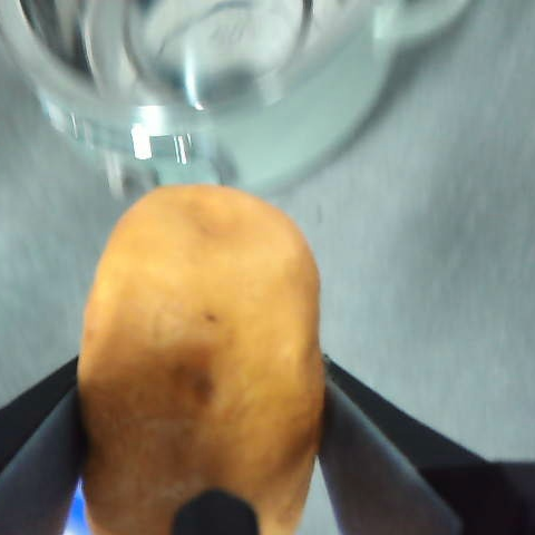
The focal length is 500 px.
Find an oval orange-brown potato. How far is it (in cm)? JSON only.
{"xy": [202, 379], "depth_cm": 8.6}
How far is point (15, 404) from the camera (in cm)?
9.7
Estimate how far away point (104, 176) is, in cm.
40.2
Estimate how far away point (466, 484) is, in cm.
6.7
